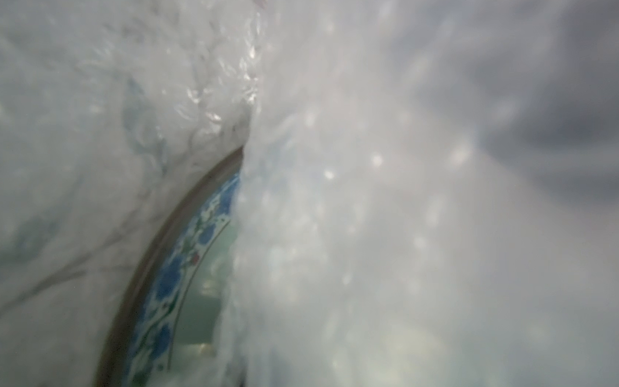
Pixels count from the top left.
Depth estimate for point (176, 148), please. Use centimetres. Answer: It's roughly 7.2 centimetres from the lens.
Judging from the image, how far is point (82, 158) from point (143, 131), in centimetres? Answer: Just about 1.6 centimetres.
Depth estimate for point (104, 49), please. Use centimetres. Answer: Its depth is about 5.9 centimetres.
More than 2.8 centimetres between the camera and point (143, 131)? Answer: yes
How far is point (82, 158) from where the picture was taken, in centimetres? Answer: It's about 5.6 centimetres away.
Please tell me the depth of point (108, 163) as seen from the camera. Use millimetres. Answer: Depth: 60 millimetres.
